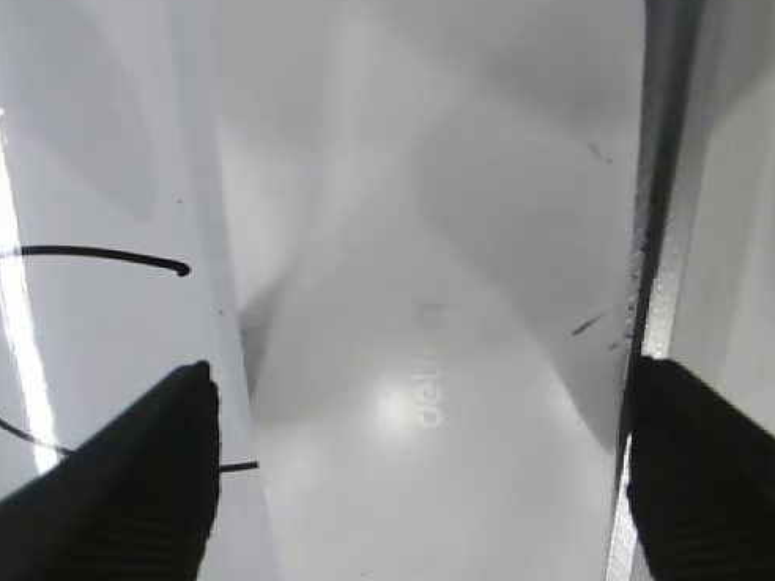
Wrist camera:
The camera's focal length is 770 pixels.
how far do my fingers have to go to hit the eraser, each way

Right: 0.2 cm, up: 2.6 cm and forward: 0.3 cm.

